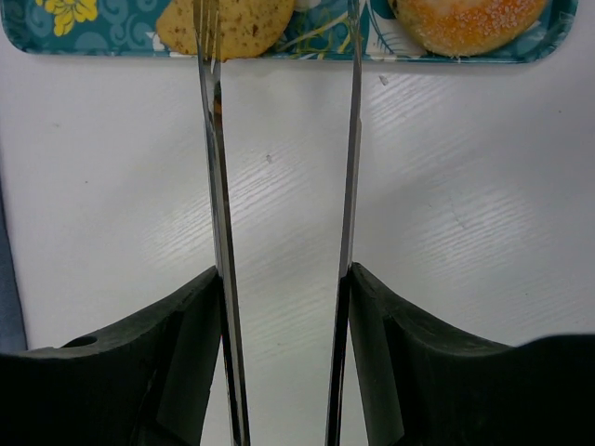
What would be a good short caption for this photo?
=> Gripper reaching over a tray of baked goods
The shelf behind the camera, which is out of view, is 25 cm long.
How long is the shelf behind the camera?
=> The shelf is 25 cm long.
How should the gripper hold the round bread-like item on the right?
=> Gently, without squashing it
How far does the round orange bun @ column 465, row 19 lie from the point of view of this shot? Roughly is fine.
=> approx. 19 cm
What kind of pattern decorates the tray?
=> It has a pattern of flowers and leaves.
What depth does the camera see the white bench @ column 446, row 204 at? Roughly is fine.
=> approx. 24 cm
